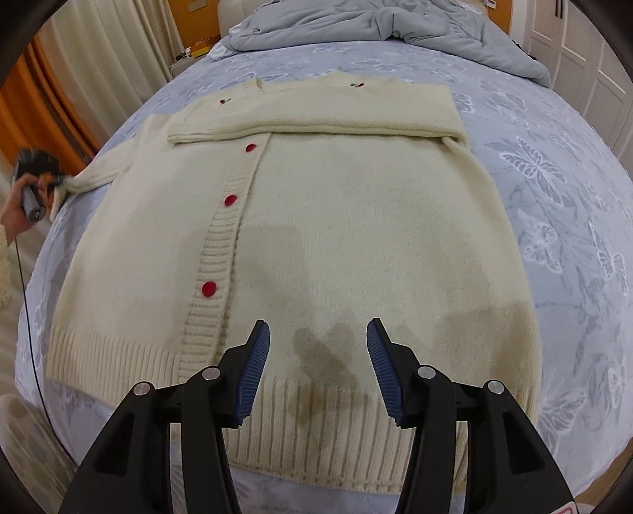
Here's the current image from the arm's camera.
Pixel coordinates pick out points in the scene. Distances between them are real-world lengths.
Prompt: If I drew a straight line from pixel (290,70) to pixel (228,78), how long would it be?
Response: 6.8 inches

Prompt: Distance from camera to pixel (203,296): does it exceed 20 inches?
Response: no

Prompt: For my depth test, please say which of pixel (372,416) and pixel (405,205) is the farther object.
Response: pixel (405,205)

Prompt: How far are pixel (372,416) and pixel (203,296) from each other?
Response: 5.4 inches

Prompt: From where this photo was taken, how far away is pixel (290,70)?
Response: 16.5 inches

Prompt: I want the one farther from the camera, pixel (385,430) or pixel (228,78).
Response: pixel (228,78)

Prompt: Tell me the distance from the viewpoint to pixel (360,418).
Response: 4.8 inches

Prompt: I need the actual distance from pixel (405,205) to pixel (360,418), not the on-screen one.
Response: 6.3 inches

